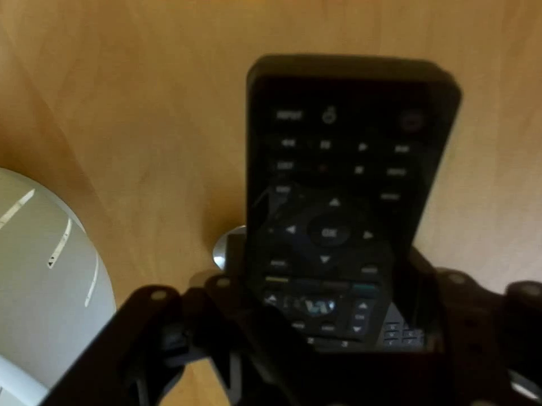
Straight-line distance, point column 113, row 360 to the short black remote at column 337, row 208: 0.08 m.
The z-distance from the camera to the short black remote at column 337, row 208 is 0.13 m.
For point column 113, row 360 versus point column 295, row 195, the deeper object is point column 295, row 195.
